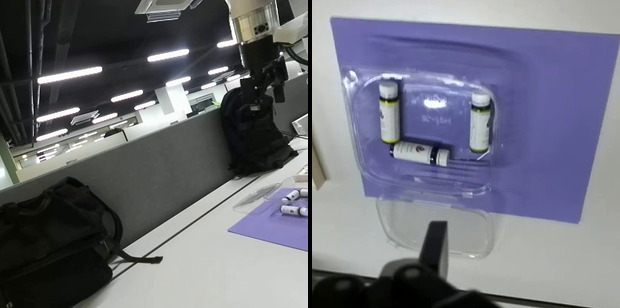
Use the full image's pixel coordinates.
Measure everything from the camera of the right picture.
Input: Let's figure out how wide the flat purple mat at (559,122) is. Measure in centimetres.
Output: ~33.0 cm
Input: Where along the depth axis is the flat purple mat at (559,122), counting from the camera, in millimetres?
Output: ~482 mm
